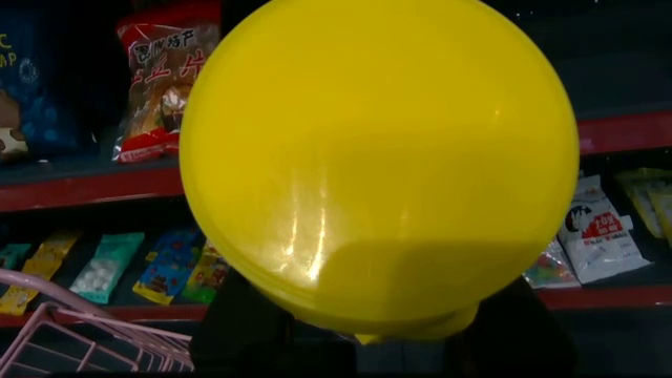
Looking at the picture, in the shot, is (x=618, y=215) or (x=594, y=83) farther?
(x=618, y=215)

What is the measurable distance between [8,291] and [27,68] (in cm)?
69.9

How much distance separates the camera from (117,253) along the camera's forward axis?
0.927 metres

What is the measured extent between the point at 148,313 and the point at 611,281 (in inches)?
40.10

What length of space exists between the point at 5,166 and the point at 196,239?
0.418 m

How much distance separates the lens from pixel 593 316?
1006 millimetres

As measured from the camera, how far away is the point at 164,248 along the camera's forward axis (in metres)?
0.899

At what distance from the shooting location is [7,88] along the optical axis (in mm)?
527

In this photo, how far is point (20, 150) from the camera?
54.3 centimetres

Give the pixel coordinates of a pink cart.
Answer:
(63, 336)

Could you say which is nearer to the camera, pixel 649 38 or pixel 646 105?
pixel 646 105

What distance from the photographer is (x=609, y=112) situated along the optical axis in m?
0.387

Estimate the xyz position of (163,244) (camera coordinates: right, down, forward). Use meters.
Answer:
(-0.469, 0.129, 0.909)

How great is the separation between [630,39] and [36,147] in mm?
925

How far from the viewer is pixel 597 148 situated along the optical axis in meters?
0.395

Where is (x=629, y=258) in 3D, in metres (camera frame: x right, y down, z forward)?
(0.575, 0.123, 0.671)

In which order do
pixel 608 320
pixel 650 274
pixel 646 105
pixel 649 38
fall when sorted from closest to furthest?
pixel 646 105, pixel 649 38, pixel 650 274, pixel 608 320

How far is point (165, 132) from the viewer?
1.599 feet
